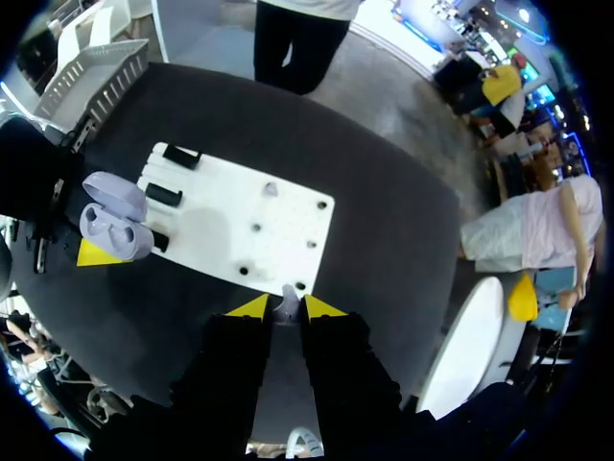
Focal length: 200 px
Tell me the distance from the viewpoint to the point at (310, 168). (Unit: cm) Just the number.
30.8

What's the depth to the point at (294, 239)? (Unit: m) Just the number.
0.281

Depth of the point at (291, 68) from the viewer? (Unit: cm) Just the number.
60.6

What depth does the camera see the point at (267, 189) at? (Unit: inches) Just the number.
10.7

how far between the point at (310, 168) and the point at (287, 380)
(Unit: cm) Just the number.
34.3

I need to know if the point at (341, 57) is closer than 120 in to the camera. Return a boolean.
True

